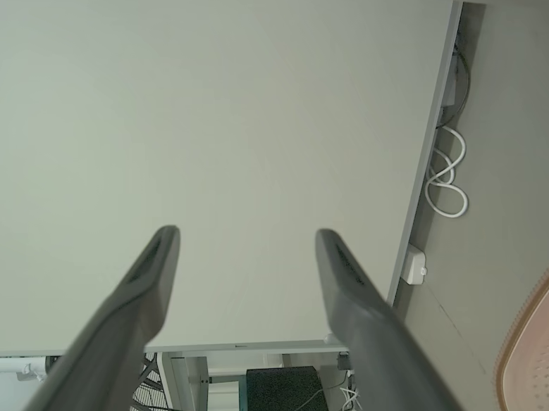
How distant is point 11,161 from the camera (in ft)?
2.226

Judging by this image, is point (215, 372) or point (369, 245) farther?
point (215, 372)

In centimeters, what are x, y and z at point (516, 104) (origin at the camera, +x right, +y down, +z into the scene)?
(42.3, -17.7, 63.0)

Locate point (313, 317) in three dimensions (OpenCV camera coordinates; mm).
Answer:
(108, 321, 987)

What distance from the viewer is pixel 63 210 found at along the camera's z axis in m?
0.745

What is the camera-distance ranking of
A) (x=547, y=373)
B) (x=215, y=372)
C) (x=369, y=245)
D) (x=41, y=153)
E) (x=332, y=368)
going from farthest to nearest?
(x=215, y=372)
(x=332, y=368)
(x=369, y=245)
(x=41, y=153)
(x=547, y=373)

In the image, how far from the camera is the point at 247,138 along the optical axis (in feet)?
2.387

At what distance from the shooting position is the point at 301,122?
2.383ft

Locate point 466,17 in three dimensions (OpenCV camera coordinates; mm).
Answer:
(397, -390, 744)

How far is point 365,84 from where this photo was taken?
0.709m

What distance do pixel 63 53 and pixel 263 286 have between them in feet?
2.245

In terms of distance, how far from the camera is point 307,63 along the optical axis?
26.66 inches

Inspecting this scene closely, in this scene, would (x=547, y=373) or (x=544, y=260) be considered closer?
(x=547, y=373)

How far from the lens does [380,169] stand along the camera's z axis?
80.0cm

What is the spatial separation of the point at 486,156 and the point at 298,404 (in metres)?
1.881

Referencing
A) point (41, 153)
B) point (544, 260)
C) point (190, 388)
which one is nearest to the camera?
point (544, 260)

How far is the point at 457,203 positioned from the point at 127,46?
2.488 feet

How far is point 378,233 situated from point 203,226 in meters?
0.432

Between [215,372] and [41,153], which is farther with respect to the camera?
[215,372]

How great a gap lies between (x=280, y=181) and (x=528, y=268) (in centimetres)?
48.7

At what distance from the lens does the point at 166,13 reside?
0.606 metres

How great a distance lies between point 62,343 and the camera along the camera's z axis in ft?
3.015

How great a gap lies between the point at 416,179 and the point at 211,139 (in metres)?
0.476
